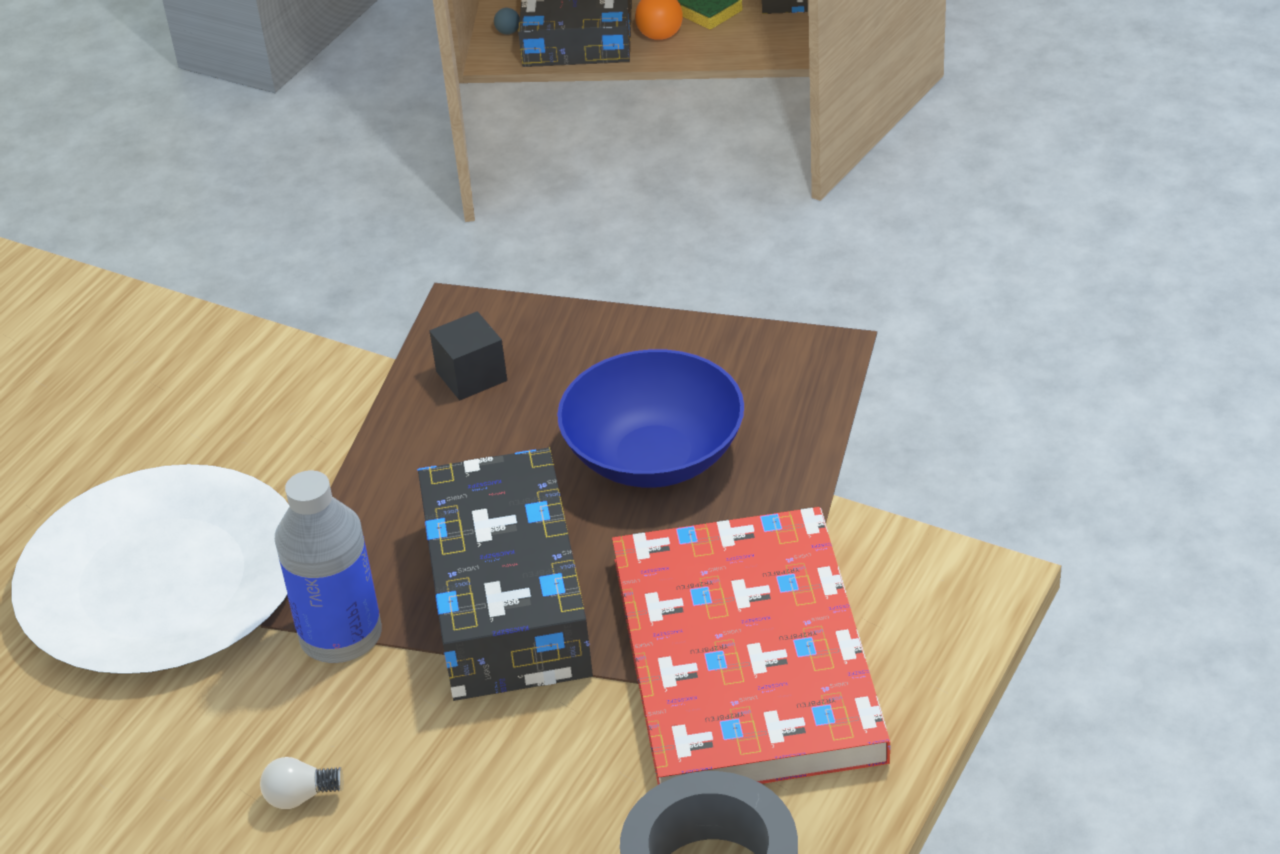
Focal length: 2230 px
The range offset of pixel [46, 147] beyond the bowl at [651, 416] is 4.8 ft.
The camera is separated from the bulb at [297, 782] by 4.9 ft.
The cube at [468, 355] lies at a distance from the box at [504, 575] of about 0.9 ft.
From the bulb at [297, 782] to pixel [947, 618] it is 1.5 ft.
